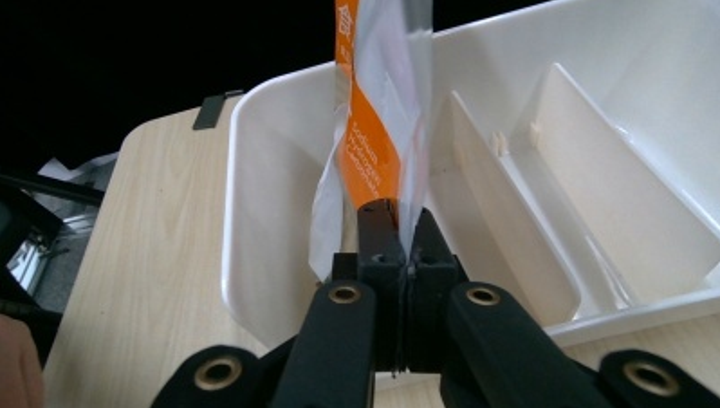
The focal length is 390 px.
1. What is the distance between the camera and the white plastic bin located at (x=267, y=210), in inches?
7.4 inches
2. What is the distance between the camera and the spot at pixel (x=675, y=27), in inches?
8.0 inches
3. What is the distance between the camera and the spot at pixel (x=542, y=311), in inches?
7.3 inches
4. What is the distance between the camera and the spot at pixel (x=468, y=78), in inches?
8.6 inches
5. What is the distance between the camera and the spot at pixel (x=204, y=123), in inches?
13.8 inches
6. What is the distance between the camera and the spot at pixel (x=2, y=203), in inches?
11.1 inches
